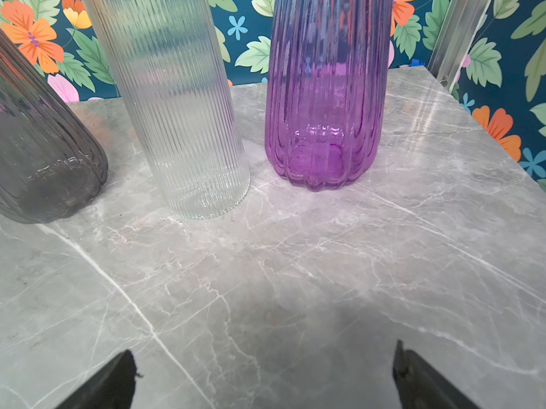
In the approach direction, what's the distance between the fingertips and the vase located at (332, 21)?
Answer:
12.8 centimeters.
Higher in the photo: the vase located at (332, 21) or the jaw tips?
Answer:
The vase located at (332, 21).
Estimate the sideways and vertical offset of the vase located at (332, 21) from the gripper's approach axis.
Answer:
Right 4.3 centimeters, up 11.2 centimeters.
